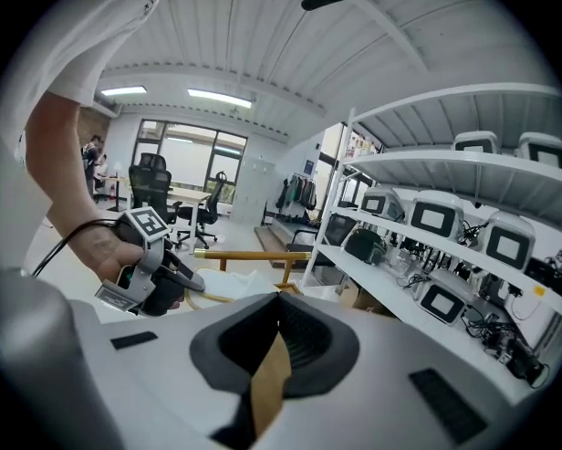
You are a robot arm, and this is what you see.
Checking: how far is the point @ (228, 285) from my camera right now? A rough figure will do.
0.3m

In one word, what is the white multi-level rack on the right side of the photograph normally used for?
Storage

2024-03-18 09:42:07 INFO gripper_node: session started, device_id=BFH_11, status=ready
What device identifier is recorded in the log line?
The recorded device identifier is BFH_11.

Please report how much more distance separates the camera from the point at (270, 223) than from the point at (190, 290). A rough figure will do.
4.0m

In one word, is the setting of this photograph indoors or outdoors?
Indoors

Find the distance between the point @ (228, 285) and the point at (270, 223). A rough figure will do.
4.0m

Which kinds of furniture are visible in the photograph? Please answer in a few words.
Office chairs, a desk and shelves

